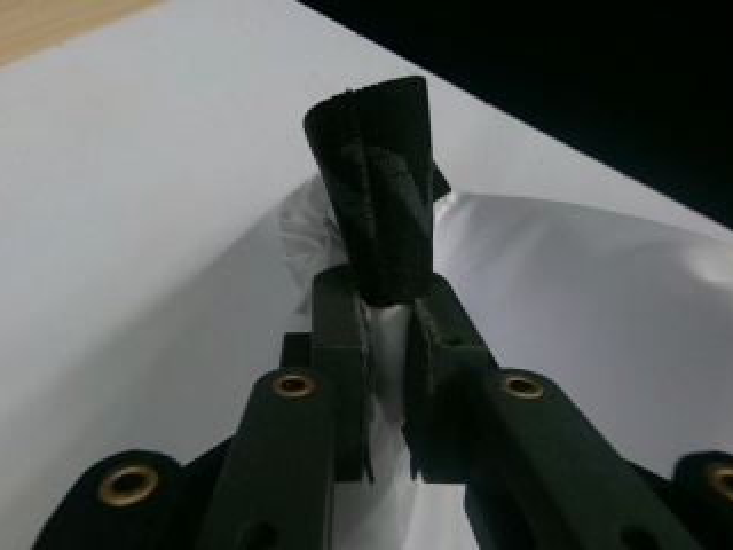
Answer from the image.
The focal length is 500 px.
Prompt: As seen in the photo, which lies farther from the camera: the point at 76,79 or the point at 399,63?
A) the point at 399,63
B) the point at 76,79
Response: A)

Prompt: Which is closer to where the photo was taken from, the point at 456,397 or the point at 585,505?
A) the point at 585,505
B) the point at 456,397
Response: A)

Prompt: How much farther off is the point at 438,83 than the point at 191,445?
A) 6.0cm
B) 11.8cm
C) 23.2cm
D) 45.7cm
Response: C)

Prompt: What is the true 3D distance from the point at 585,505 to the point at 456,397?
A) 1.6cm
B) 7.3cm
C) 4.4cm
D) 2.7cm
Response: D)

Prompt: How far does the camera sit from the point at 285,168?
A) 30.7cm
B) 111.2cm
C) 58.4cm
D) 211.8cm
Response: A)

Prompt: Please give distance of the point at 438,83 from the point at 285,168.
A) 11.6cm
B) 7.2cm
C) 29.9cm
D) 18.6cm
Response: D)

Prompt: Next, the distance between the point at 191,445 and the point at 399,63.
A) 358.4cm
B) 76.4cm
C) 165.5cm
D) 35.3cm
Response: D)

